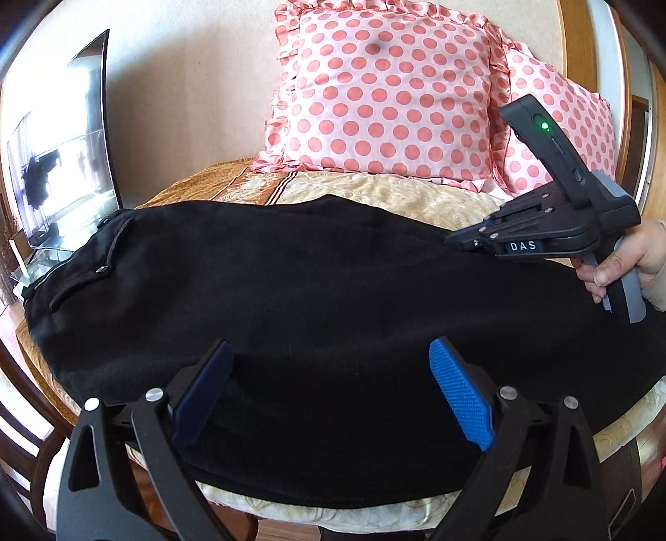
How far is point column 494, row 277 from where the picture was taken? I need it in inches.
Maybe 6.4 in.
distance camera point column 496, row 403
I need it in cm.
I'd say 6.1 cm.
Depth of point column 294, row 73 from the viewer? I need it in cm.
The depth is 42.0 cm.
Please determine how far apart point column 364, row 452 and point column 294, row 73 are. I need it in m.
Around 0.606 m.
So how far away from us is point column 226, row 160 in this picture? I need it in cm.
About 58.0 cm.
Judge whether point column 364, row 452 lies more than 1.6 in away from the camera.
Yep
